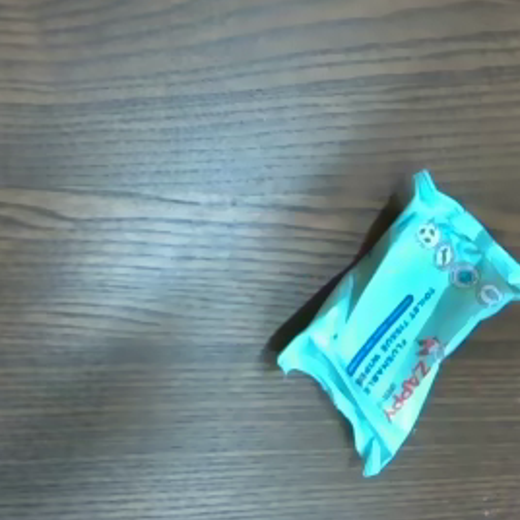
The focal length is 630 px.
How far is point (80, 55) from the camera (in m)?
0.302
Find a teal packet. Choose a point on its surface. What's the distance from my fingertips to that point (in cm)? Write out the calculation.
Where the fingertips would meet: at (230, 413), depth ~ 9.5 cm
Teal packet: at (437, 276), depth ~ 30.2 cm
Ahead = object depth - fingertip depth = 30.2 - 9.5 = 20.7 cm
Right of the fingertips ~ 9.7 cm
Down from the fingertips ~ 0.7 cm
Distance = sqrt(ahead**2 + right**2 + down**2) = sqrt(20.7**2 + 9.7**2 + 0.7**2) = 22.9 cm
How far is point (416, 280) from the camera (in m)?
0.302
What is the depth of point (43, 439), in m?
0.278
